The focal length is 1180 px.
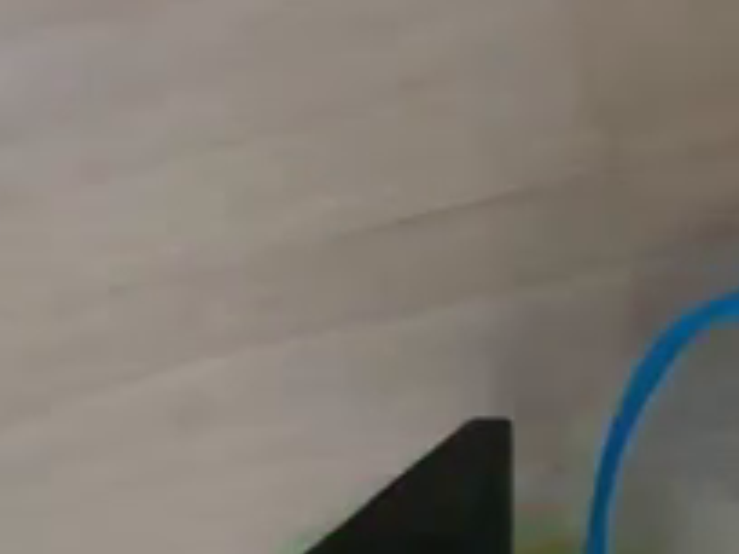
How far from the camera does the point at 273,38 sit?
0.346 feet

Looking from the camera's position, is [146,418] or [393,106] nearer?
[393,106]

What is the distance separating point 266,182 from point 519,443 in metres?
0.034

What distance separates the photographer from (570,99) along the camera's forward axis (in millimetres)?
99

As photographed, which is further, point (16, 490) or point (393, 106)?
point (16, 490)

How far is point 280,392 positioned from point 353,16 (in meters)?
0.038

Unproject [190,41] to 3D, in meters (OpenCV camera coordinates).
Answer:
(-0.016, -0.021, 0.108)

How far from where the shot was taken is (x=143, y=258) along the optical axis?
11.8 cm

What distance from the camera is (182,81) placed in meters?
0.110

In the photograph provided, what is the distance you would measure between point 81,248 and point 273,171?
2.2 centimetres

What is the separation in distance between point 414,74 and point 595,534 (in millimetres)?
47

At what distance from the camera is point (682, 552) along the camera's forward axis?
0.362 ft

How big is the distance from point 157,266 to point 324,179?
0.066 feet

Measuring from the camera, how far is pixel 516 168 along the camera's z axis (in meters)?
0.103

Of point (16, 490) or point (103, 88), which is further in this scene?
point (16, 490)

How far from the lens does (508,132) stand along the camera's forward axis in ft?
0.334

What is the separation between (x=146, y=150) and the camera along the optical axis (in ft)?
0.372

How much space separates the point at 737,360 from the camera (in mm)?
102

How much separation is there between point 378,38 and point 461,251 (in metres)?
0.020

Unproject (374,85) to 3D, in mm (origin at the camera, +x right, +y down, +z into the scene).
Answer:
(1, -17, 104)

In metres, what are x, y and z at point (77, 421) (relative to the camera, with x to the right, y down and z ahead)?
(-0.030, 0.015, 0.127)
